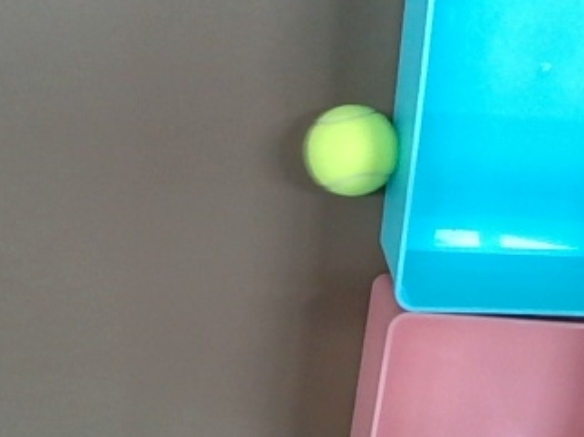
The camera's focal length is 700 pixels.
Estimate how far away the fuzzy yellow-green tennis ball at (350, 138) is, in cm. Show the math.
True size ≈ 6.6 cm
Endpoints: (350, 105), (350, 195)
Size in the image = 195 - 105 = 90 px
Distance = focal length * true size / size in the image = 700 * 6.6 / 90 = 51.3 cm
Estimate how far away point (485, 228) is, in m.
0.57
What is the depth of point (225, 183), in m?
0.56
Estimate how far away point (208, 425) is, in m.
0.62
